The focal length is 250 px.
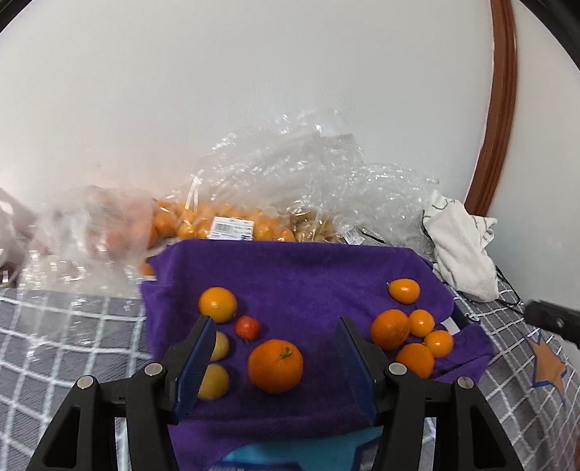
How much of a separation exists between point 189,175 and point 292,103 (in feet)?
0.66

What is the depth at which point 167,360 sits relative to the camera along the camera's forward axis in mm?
71

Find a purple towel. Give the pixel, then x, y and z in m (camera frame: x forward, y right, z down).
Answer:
(312, 268), at (0.305, 0.028, 0.041)

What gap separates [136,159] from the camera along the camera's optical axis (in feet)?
1.10

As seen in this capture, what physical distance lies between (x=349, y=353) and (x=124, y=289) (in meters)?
0.23

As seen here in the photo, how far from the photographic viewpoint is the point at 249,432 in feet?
0.36

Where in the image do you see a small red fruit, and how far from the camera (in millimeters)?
(247, 327), 198 millimeters

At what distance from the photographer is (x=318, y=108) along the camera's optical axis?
1.242ft

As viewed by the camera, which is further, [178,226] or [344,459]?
[178,226]

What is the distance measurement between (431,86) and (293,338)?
54.7 cm

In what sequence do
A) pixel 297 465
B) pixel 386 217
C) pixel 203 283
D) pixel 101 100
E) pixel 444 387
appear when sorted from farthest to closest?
1. pixel 386 217
2. pixel 101 100
3. pixel 203 283
4. pixel 297 465
5. pixel 444 387

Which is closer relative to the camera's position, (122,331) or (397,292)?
(122,331)

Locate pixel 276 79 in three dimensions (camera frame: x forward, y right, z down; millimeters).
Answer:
(337, -18, -251)

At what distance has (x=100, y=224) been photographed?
0.23 m

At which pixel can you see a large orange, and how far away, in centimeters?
[275,365], 15.6 centimeters

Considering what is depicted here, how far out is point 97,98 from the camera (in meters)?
0.26

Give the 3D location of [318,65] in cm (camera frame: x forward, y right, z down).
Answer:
(33.8, 5.1, -28.4)

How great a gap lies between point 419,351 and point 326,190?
280 mm

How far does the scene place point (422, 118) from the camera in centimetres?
42.9

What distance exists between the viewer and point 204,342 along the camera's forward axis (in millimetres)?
89
